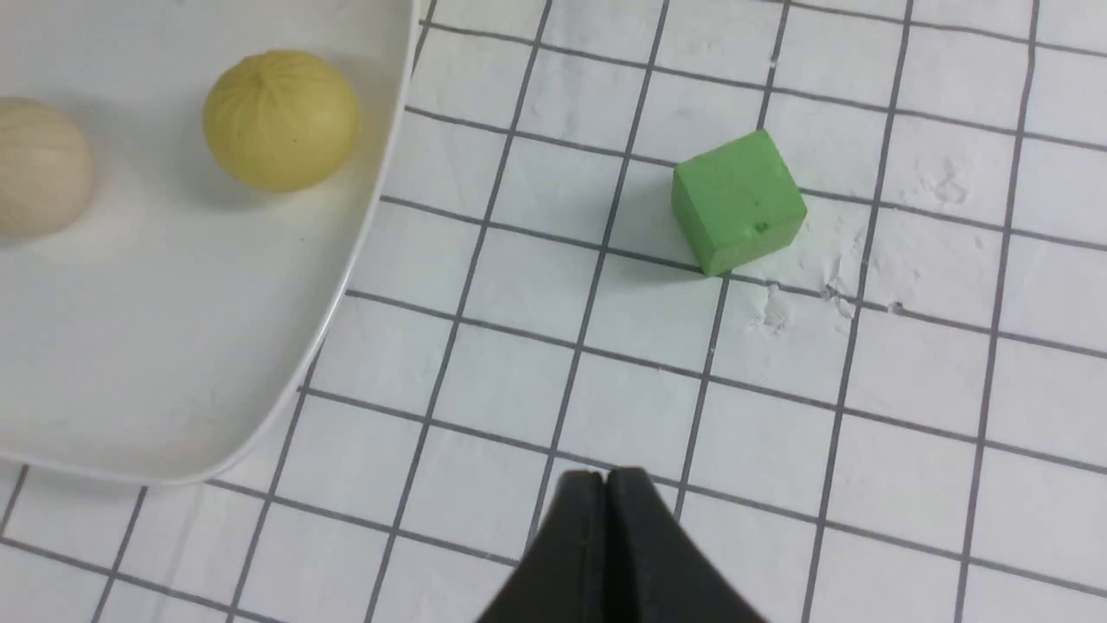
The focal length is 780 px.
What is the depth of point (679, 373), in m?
0.289
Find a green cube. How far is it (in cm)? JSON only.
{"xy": [739, 208], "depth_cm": 26.6}
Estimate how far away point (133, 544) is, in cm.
29.1
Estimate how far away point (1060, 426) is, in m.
0.272
